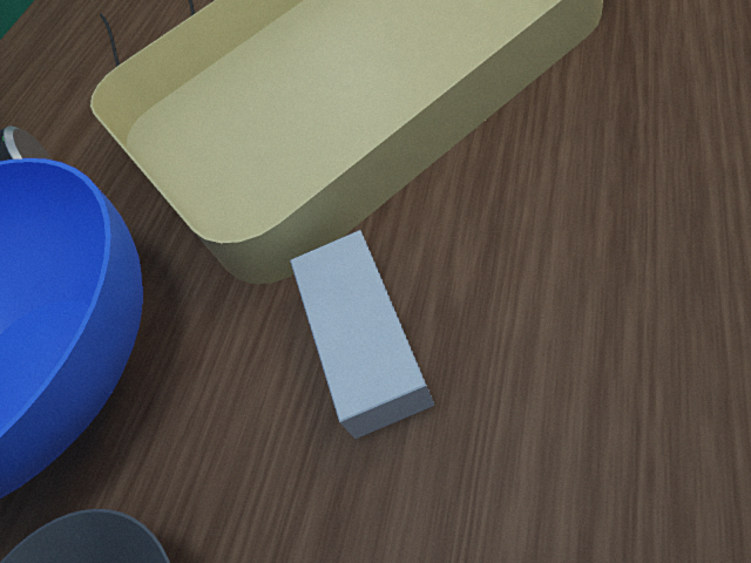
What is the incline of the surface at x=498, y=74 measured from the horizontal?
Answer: 90 deg.
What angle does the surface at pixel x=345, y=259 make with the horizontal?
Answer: 0 deg.
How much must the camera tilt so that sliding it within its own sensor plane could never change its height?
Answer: 35 deg.
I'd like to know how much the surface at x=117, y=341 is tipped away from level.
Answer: 76 deg.
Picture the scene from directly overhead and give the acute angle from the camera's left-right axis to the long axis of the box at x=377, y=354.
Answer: 71 deg.
